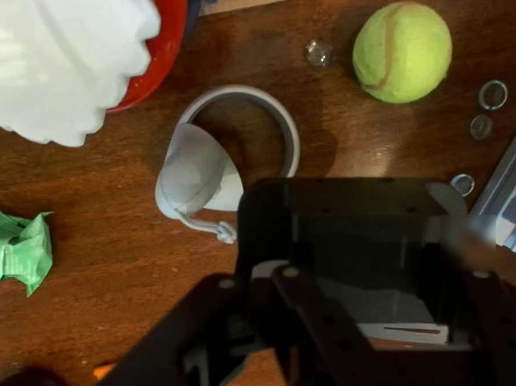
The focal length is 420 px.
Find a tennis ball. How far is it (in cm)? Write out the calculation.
Location: (401, 53)
Endpoints: (357, 75), (448, 29)
Apparent span = √((448 − 357)² + (75 − 29)²) = 102 px
Actual span ≈ 6.1 cm
Depth = focal length × actual span / apparent span = 420 × 6.1 / 102 = 25.1 cm
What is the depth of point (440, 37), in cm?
24.4
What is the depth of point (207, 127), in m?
0.328
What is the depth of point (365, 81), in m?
0.282
